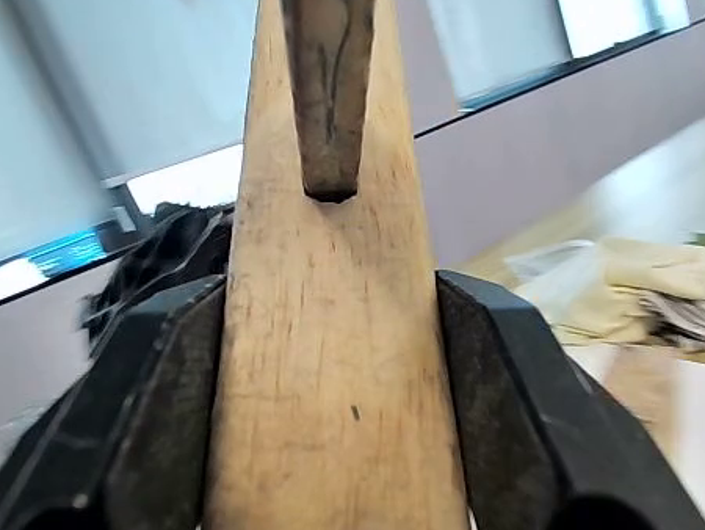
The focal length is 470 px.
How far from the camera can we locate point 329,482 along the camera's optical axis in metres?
0.073

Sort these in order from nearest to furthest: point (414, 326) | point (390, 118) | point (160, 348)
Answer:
point (160, 348) → point (414, 326) → point (390, 118)

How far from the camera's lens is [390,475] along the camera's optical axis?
7.5 cm

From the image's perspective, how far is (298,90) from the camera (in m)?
0.074

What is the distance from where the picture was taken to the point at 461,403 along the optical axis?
8.0 cm

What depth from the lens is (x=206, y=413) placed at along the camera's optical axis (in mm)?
77

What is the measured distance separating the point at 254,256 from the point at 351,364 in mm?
29

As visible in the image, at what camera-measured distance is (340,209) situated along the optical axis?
99 millimetres

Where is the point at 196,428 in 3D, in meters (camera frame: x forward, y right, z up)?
(0.073, -0.024, -0.026)

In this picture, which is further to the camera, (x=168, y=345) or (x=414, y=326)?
(x=414, y=326)

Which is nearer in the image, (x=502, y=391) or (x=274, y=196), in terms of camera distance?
(x=502, y=391)

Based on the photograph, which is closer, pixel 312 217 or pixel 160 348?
pixel 160 348

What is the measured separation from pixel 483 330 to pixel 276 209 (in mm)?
49

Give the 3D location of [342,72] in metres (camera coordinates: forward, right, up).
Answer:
(0.071, -0.002, 0.028)

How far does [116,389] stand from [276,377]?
2.8 centimetres

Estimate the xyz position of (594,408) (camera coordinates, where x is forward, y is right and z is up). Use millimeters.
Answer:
(60, 29, -18)

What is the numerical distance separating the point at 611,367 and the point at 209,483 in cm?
55.9

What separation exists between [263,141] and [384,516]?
0.080 m

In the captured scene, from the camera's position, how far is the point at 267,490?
72 mm

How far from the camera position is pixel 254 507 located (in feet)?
0.232

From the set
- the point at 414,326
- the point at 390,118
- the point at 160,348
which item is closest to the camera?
the point at 160,348

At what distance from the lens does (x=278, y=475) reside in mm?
73
